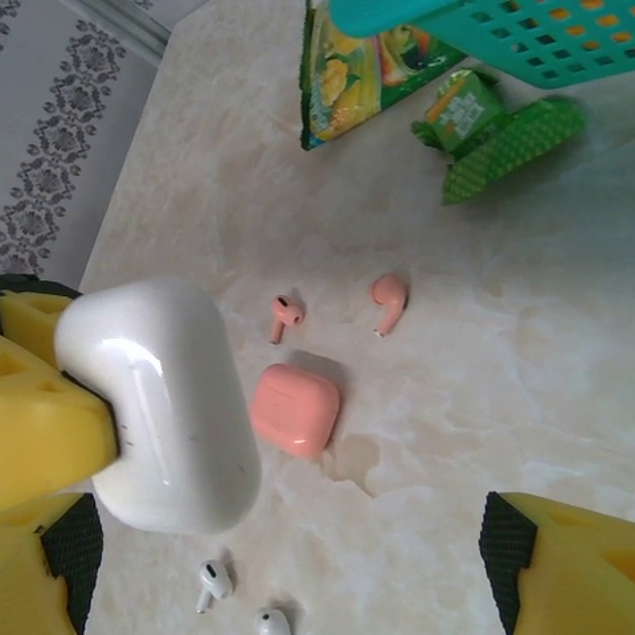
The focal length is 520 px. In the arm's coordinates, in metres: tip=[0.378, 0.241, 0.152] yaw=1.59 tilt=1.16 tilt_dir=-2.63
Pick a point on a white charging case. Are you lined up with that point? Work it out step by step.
White charging case: pixel (144, 344)
Going straight down, the gripper lands at: (588, 554)
Gap right in the image ≈ -0.016 m
Gap up in the image ≈ 0.032 m
Image right, in the arm's axes = (cos(yaw), sin(yaw)) = (cos(1.59), sin(1.59)) = (-0.019, 1.000)
Image up, in the arm's axes = (-sin(yaw), cos(yaw)) = (-1.000, -0.019)
Move = gap right · image right + gap up · image up = -0.016 · (-0.019, 1.000) + 0.032 · (-1.000, -0.019) = (-0.032, -0.017) m
New position = tip + move = (0.378, 0.241) + (-0.032, -0.017) = (0.346, 0.224) m
Distance to move = √((-0.032)² + (-0.017)²) = 0.036 m
Lined up (within 0.02 m)? 0.036 ≥ 0.02, so no
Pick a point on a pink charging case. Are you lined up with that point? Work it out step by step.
Pink charging case: pixel (294, 409)
Going straight down, the gripper lands at: (588, 554)
Gap right in the image ≈ -0.121 m
Gap up in the image ≈ 0.076 m
Image right, in the arm's axes = (cos(yaw), sin(yaw)) = (cos(1.59), sin(1.59)) = (-0.019, 1.000)
Image up, in the arm's axes = (-sin(yaw), cos(yaw)) = (-1.000, -0.019)
Move = gap right · image right + gap up · image up = -0.121 · (-0.019, 1.000) + 0.076 · (-1.000, -0.019) = (-0.074, -0.122) m
New position = tip + move = (0.378, 0.241) + (-0.074, -0.122) = (0.304, 0.119) m
Distance to move = √((-0.074)² + (-0.122)²) = 0.143 m
Lined up (within 0.02 m)? 0.143 ≥ 0.02, so no
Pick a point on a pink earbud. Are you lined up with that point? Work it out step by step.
Pink earbud: pixel (388, 291)
Going straight down, the gripper lands at: (588, 554)
Gap right in the image ≈ -0.060 m
Gap up in the image ≈ 0.125 m
Image right, in the arm's axes = (cos(yaw), sin(yaw)) = (cos(1.59), sin(1.59)) = (-0.019, 1.000)
Image up, in the arm's axes = (-sin(yaw), cos(yaw)) = (-1.000, -0.019)
Move = gap right · image right + gap up · image up = -0.060 · (-0.019, 1.000) + 0.125 · (-1.000, -0.019) = (-0.124, -0.062) m
New position = tip + move = (0.378, 0.241) + (-0.124, -0.062) = (0.254, 0.179) m
Distance to move = √((-0.124)² + (-0.062)²) = 0.139 m
Lined up (within 0.02 m)? 0.139 ≥ 0.02, so no
